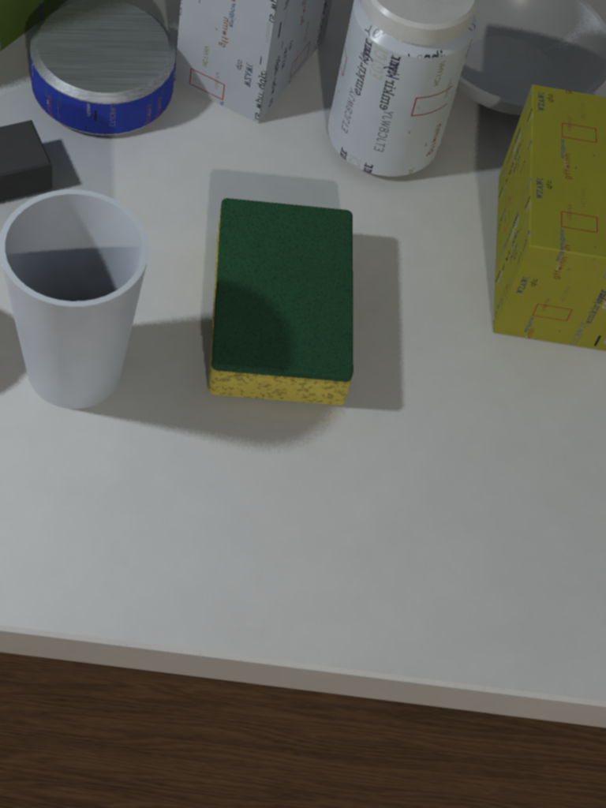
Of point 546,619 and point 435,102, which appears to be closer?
point 546,619

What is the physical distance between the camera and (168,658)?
2.308ft

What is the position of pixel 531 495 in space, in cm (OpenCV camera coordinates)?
(12.0, 4.8, 76.9)

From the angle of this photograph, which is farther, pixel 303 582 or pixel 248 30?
pixel 248 30

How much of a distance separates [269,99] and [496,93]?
14.8cm

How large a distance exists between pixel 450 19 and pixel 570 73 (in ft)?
0.59

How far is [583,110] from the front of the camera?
2.675ft

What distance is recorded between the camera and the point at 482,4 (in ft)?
3.09

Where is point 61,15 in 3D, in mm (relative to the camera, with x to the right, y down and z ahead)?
(-143, -230, 864)

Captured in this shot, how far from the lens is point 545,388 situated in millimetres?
807

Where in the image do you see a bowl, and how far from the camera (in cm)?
(533, 51), 94.5 cm

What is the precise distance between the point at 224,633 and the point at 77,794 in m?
0.67

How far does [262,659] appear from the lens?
69.9 cm

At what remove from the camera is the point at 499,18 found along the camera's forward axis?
0.95 m

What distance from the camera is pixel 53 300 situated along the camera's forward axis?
26.29 inches

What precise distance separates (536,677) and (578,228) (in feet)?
0.77

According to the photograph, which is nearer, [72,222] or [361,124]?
[72,222]

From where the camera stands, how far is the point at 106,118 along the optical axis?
0.85 meters

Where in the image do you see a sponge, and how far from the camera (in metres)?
[282, 303], 0.777 metres
